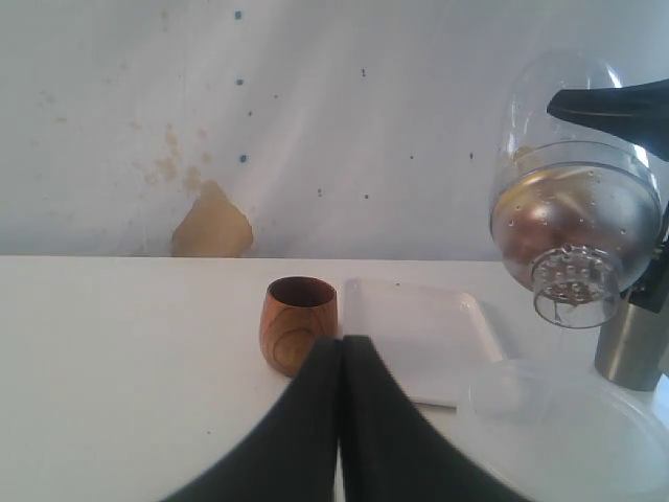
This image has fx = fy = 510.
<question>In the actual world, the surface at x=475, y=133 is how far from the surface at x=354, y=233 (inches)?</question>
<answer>7.7 inches</answer>
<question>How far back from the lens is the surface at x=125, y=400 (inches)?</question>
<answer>14.6 inches</answer>
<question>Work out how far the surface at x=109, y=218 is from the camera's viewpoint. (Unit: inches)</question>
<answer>23.7 inches</answer>
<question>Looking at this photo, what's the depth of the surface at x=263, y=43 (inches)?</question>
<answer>22.1 inches</answer>
